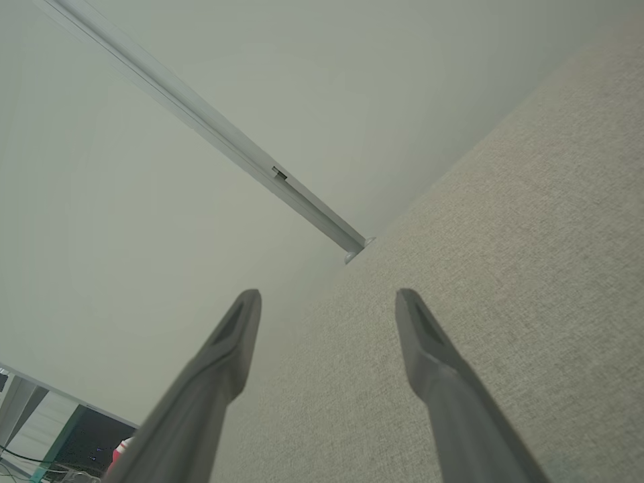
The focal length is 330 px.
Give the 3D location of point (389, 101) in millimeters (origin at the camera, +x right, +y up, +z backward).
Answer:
(127, 262, -641)

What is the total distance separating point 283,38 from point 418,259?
0.493 metres

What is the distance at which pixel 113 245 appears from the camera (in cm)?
79.8

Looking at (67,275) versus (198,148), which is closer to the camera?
(198,148)

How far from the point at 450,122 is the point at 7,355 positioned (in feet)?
4.572

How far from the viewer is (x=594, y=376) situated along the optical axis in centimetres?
14.3

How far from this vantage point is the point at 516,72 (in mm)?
614

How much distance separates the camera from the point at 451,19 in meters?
0.581

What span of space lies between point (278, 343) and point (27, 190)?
28.00 inches

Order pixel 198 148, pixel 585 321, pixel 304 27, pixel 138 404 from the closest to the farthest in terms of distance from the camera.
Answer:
1. pixel 585 321
2. pixel 304 27
3. pixel 198 148
4. pixel 138 404

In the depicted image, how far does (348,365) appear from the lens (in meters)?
0.285

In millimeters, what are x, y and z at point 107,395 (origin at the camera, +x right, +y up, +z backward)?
(-713, -511, -1047)

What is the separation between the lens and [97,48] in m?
0.612

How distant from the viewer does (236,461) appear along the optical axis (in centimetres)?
32.9

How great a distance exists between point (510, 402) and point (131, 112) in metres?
0.767

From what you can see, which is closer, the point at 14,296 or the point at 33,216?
the point at 33,216

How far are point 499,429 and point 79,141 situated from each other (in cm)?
86.0

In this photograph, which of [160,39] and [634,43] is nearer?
[634,43]

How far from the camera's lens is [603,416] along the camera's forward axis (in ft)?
0.431

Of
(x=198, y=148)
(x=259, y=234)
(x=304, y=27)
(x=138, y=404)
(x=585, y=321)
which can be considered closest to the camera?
(x=585, y=321)

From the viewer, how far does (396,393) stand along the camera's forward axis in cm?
22.3

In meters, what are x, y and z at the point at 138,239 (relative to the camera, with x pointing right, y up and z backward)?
(-0.439, 0.003, -0.791)

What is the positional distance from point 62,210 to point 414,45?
82.1 cm
